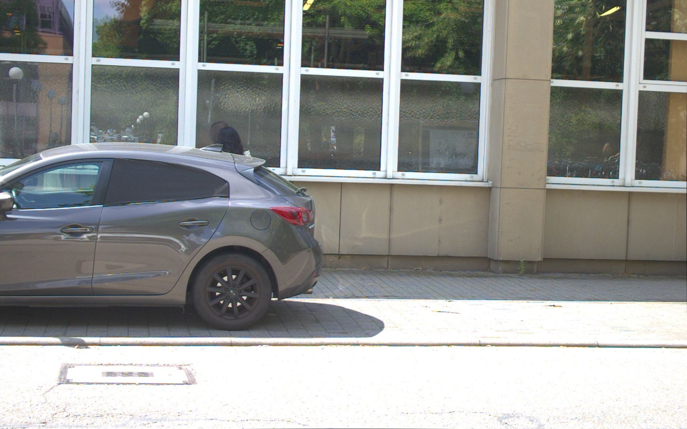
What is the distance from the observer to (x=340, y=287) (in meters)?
12.8

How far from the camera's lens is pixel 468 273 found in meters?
14.3

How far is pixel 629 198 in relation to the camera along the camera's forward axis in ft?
48.0

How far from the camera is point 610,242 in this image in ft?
47.9

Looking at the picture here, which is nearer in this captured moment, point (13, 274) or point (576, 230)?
point (13, 274)

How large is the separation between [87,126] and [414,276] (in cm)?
402

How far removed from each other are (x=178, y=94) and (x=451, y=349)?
548 centimetres

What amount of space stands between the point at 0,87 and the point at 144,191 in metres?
4.38

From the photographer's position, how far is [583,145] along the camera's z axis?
15.7m

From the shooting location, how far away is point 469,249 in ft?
46.9

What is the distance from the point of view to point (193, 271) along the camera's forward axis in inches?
387

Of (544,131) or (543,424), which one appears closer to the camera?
(543,424)

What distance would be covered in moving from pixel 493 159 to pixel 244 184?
5.12 metres

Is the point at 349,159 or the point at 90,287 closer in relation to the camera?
the point at 90,287

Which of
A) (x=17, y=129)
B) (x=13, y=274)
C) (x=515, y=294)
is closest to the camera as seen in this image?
(x=13, y=274)

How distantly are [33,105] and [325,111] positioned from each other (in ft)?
10.7

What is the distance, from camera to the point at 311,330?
10.3 metres

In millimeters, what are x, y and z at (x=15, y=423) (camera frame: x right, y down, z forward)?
(-1777, 1155, 6692)

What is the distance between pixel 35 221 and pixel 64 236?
0.28 meters

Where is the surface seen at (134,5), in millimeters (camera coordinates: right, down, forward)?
(-2941, -2899, 17453)

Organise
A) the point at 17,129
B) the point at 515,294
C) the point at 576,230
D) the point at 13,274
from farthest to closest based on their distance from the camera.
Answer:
the point at 576,230 → the point at 17,129 → the point at 515,294 → the point at 13,274

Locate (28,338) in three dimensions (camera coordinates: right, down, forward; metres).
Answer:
(-2.41, 0.98, 9.47)

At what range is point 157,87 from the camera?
45.1 feet
